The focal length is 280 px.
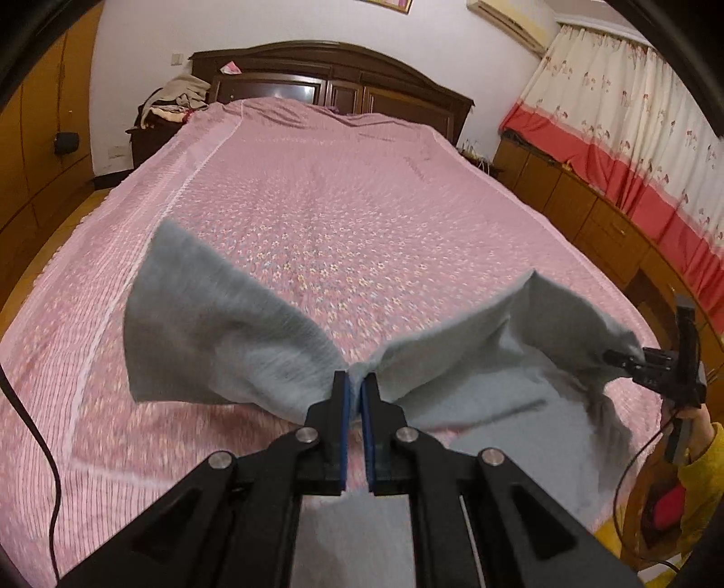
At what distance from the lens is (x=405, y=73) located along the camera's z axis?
1.432 metres

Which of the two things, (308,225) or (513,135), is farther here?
(513,135)

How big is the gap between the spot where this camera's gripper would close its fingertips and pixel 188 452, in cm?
14.5

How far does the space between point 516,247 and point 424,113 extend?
1673 millimetres

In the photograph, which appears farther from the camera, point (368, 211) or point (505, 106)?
point (505, 106)

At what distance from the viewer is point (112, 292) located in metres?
0.248

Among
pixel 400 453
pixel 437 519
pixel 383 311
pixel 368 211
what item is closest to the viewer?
pixel 437 519

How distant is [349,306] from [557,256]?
0.708 meters

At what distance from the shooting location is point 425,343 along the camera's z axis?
0.144 meters

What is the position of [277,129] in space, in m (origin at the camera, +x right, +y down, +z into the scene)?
(-0.322, -0.815, 1.037)

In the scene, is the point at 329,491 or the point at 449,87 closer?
the point at 329,491

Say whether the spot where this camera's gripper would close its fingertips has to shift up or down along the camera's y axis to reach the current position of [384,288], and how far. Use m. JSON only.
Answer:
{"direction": "up", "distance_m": 0.063}

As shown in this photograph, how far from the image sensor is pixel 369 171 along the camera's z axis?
735mm

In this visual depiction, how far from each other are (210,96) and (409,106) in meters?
1.379

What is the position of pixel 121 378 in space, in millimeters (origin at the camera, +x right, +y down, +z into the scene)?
(-206, 61, 186)

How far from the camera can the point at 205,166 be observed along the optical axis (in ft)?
1.926

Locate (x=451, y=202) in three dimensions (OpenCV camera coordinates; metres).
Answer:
(0.283, -0.298, 0.694)

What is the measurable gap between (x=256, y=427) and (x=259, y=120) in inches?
57.32

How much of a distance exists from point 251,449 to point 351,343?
142 mm

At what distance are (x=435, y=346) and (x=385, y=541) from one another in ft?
0.467

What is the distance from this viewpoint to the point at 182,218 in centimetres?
38.8

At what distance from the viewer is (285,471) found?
0.057 metres

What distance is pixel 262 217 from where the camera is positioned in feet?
1.399

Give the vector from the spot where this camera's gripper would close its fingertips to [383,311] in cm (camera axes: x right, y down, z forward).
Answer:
(4.0, -3.4, 19.2)

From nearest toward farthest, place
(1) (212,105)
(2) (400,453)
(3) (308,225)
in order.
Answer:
1. (2) (400,453)
2. (3) (308,225)
3. (1) (212,105)

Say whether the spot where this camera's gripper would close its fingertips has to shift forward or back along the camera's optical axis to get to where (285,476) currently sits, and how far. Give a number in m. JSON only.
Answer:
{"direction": "back", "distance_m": 0.076}

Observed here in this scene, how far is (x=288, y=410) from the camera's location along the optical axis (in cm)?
11.8
